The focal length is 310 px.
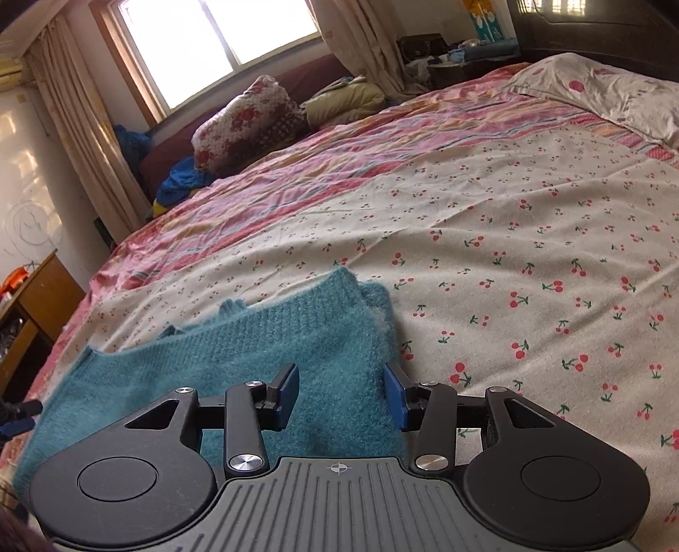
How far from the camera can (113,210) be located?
175.7 cm

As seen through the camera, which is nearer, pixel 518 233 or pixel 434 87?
pixel 518 233

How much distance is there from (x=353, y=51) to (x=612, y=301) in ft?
6.36

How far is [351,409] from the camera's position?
0.14 meters

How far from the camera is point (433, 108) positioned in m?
0.68

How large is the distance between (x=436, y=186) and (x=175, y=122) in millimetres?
2180

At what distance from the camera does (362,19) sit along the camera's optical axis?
134.9 cm

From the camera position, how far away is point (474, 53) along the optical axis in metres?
0.92

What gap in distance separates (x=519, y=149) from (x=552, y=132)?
106mm

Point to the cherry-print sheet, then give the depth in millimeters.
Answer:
(531, 221), 269 millimeters

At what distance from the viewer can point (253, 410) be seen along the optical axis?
3.11 inches

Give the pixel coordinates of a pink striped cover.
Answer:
(340, 149)

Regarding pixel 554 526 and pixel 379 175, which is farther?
pixel 379 175

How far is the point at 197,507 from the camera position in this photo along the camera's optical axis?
0.04m

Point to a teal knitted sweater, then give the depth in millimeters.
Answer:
(272, 353), 197 millimeters

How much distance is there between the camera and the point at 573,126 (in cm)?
39.9

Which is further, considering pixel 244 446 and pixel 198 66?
pixel 198 66

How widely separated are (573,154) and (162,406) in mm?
534

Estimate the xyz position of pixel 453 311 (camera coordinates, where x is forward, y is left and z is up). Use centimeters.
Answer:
(22.9, -8.6, -1.4)

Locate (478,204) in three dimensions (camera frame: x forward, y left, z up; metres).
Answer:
(0.311, -0.149, 0.095)
